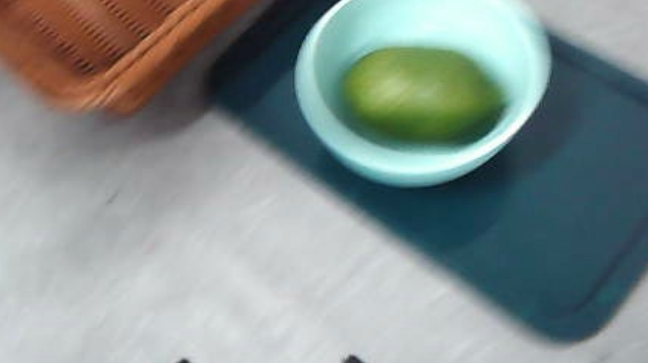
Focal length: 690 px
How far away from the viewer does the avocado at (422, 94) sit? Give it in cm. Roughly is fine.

I'd say 35 cm.

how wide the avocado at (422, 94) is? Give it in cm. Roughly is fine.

It's about 5 cm across.

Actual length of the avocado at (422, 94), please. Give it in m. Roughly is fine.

It's about 0.08 m long.

